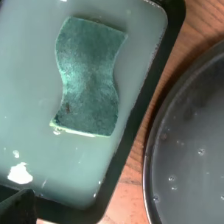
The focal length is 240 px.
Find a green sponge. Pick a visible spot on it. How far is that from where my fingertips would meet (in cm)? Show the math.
Where the fingertips would meet: pixel (130, 203), depth ≈ 9.5 cm
Green sponge: pixel (88, 76), depth ≈ 24.4 cm
Ahead = object depth - fingertip depth = 24.4 - 9.5 = 14.9 cm
Right of the fingertips ≈ -4.4 cm
Down from the fingertips ≈ -7.7 cm
Distance = √(ahead² + right² + down²) = √(14.9² + (-4.4)² + (-7.7)²) = 17.3 cm
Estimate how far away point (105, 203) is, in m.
0.264
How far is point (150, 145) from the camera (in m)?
0.290
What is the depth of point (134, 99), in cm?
28.2
